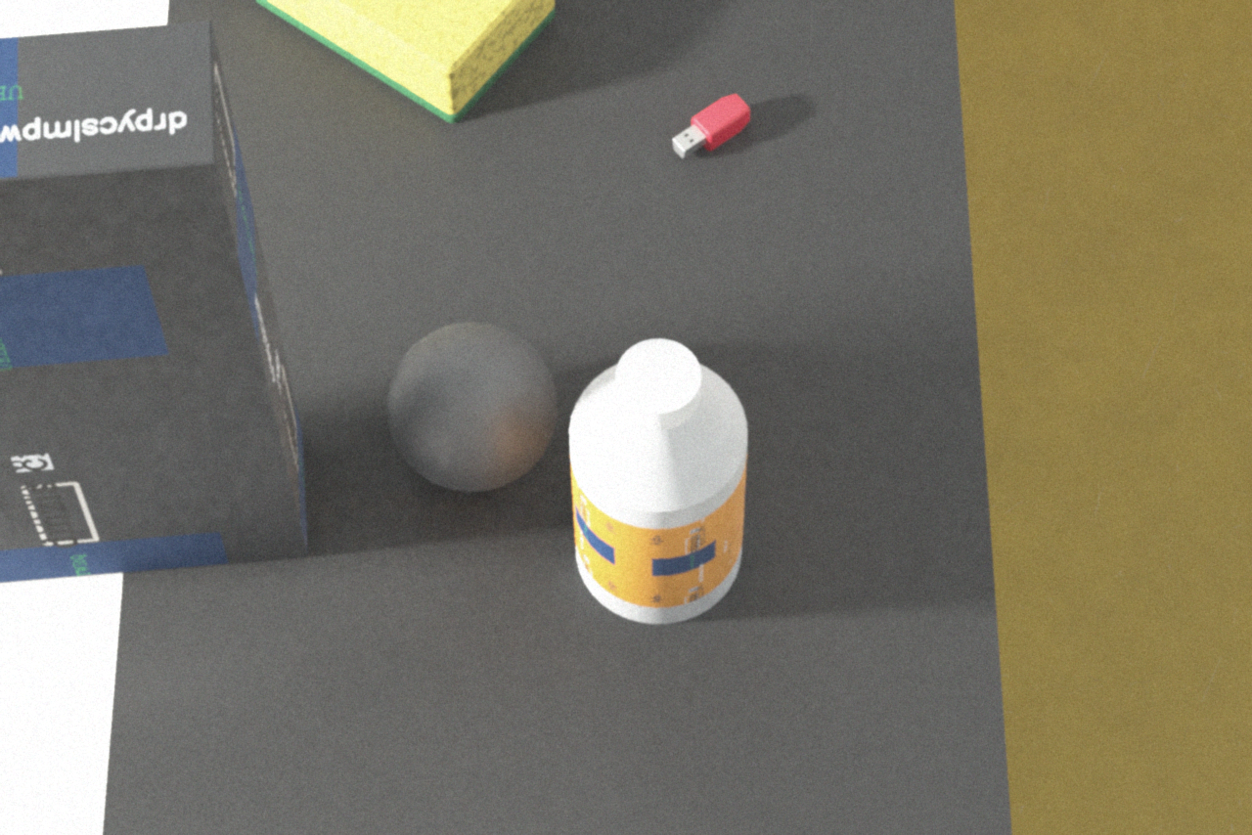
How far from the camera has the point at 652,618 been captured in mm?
1195

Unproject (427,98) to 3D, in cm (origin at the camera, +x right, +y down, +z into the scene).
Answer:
(-8.4, -13.5, 130.5)

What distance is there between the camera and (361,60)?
1.32 metres

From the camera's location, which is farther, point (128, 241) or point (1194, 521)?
point (1194, 521)

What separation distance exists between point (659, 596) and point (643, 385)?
0.12 meters

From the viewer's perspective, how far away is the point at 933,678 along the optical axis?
1.19m

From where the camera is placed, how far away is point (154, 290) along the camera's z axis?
102.8cm

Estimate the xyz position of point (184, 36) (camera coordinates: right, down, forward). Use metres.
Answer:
(-0.142, -0.122, 0.987)

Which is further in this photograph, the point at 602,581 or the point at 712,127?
the point at 712,127

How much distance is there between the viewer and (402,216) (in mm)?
1289

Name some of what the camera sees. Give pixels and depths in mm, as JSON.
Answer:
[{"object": "ball", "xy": [471, 407], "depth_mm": 1174}, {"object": "bottle", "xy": [658, 484], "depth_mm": 1108}]

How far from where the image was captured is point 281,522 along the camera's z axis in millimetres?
1185

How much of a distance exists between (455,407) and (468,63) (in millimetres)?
182

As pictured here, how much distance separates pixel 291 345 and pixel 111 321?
0.724 feet

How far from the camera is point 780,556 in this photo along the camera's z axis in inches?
47.72

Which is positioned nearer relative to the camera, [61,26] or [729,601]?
[729,601]

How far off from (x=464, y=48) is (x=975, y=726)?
13.94 inches

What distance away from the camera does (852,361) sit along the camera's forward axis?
125.4cm
